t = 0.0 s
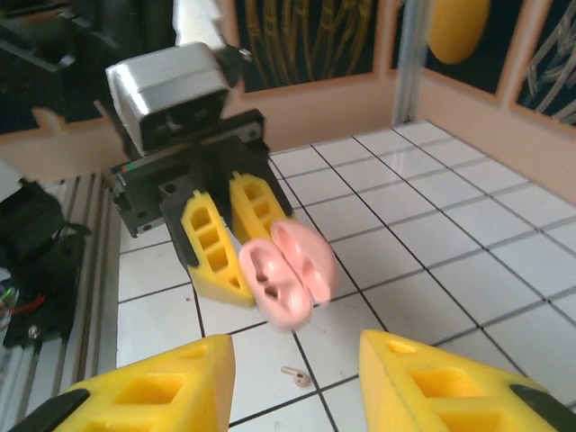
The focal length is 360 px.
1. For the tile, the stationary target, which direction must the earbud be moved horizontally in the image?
right
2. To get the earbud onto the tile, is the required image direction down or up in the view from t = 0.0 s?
up
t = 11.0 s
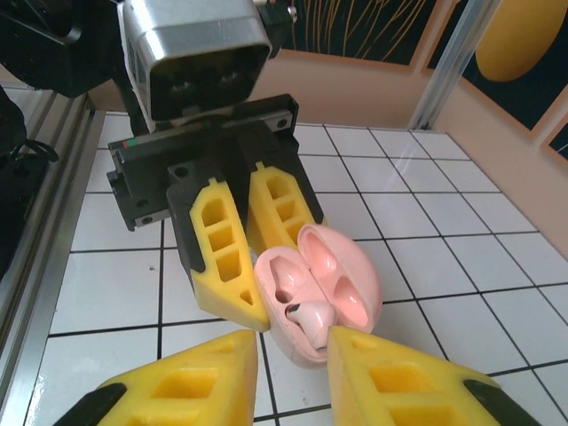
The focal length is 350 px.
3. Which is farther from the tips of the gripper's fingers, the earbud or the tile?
tile
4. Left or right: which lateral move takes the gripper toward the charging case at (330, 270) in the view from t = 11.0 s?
right
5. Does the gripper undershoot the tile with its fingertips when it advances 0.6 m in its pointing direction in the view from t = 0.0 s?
No
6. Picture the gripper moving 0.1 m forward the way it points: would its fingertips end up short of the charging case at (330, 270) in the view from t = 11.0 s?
No
